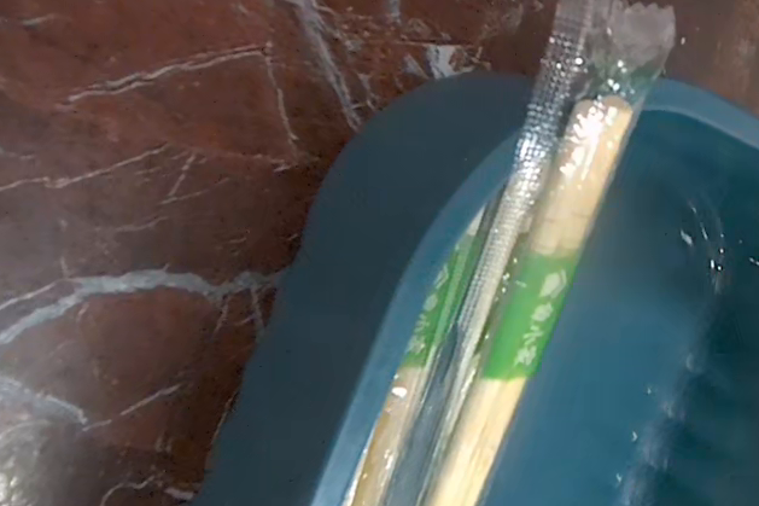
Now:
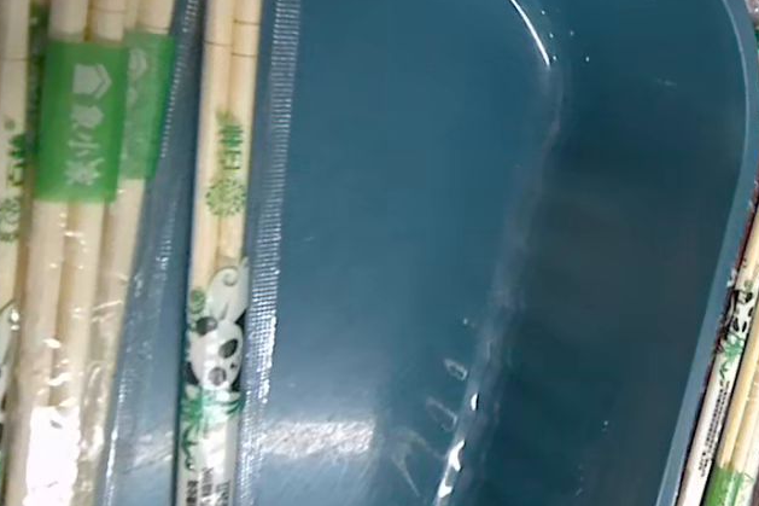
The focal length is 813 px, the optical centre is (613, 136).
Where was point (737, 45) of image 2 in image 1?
out of view
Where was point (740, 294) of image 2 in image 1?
out of view
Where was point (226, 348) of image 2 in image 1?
hidden
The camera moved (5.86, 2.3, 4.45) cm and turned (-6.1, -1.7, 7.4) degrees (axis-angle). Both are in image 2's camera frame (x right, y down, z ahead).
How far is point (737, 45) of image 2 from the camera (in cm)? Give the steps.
In image 1: out of view, so can't triangulate
Estimated depth ≈ 17.1 cm
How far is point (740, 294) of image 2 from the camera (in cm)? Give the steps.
In image 1: out of view, so can't triangulate
Estimated depth ≈ 30.4 cm
